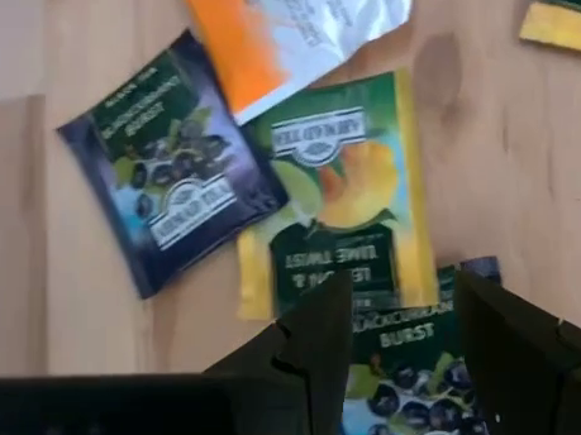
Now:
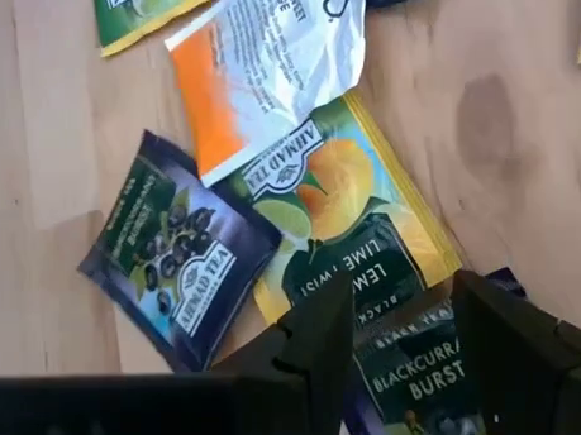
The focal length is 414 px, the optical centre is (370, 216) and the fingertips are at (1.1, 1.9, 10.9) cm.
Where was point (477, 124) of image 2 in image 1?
[428, 72]
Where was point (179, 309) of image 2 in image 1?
[158, 219]
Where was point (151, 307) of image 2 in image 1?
[127, 204]
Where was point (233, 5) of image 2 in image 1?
out of view
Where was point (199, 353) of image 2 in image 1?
[163, 268]
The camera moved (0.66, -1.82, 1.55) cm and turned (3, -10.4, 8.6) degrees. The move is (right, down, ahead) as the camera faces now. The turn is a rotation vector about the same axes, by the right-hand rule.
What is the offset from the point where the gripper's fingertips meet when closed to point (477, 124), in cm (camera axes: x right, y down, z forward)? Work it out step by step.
In image 1: (428, 72)
Lens distortion: small
Corrected for the turn = (428, 72) rotated by (-3, 10.4, -8.6) degrees = (484, 78)
Shift in y = 78 − 124 = -46 px
Pixels from centre = 78 − 216 = -138 px
Depth = (focal length × move down − pixels from centre × move ahead) ÷ shift = (414 × (-1.82) − (-138) × 1.55) ÷ (-46) = (-753.48 − (-213.9)) ÷ (-46) = -539.58 ÷ (-46) = 11.7 cm
Right of the camera = (x − centre x) × depth ÷ focal length = (477 − 370) × 11.7 ÷ 414 = 3.0 cm
Down from the camera = (y − centre y) × depth ÷ focal length = (124 − 216) × 11.7 ÷ 414 = -2.6 cm
Offset = (right, down, depth) − fingertips = (3.0, -2.6, 11.7) − (1.1, 1.9, 10.9) = (1.9, -4.5, 0.8) cm
Would the fingertips close on that exact spot? no
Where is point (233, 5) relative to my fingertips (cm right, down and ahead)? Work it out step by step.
In image 1: out of view, so can't triangulate
Estimated depth ≈ 14.3 cm
Right of the camera = (x − centre x) × depth ÷ focal length = (233 − 370) × 14.3 ÷ 414 = -4.7 cm
Down from the camera = (y − centre y) × depth ÷ focal length = (5 − 216) × 14.3 ÷ 414 = -7.3 cm
Offset = (right, down, depth) − fingertips = (-4.7, -7.3, 14.3) − (1.1, 1.9, 10.9) = (-5.8, -9.2, 3.4) cm
Would the fingertips close on that exact spot? no
